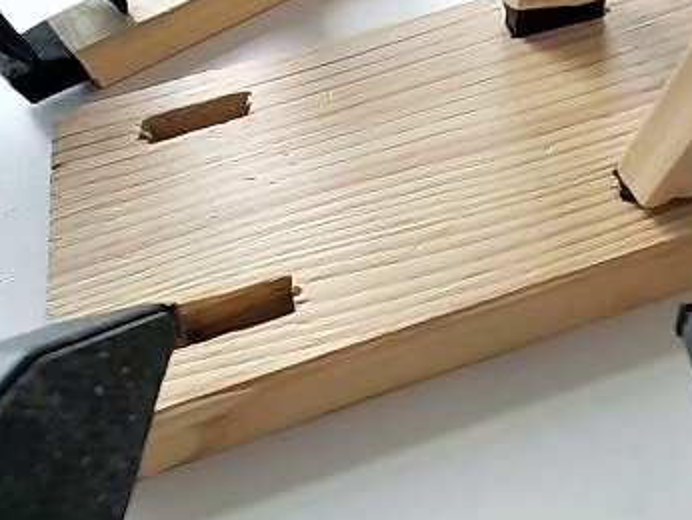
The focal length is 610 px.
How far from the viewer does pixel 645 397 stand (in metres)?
0.151

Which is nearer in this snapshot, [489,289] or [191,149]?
[489,289]

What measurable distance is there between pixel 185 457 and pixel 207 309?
4.0 centimetres

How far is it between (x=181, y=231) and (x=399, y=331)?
0.254 ft

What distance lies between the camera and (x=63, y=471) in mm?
75

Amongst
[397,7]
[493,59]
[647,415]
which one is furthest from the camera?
[397,7]

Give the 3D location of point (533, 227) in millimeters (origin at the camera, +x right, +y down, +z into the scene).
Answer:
(52, -9, 163)

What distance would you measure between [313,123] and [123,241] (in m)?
0.069

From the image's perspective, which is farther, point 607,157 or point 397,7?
point 397,7

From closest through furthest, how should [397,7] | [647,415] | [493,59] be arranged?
1. [647,415]
2. [493,59]
3. [397,7]

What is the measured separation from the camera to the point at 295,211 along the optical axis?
18.8cm

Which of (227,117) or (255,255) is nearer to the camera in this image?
(255,255)

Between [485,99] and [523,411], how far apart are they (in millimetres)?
102

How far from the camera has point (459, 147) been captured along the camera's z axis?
0.616 ft

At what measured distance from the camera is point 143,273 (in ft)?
0.615

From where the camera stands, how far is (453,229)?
0.170m

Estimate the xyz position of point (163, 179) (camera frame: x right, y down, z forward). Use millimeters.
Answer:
(-57, -26, 210)

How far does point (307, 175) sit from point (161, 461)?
9.2cm

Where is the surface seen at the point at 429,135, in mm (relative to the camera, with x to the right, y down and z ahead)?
(27, -40, 194)

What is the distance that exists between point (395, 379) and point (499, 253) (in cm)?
4.5

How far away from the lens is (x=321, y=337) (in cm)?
16.0

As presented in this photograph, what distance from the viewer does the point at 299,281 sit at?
0.564ft

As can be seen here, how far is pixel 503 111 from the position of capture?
19.2 cm
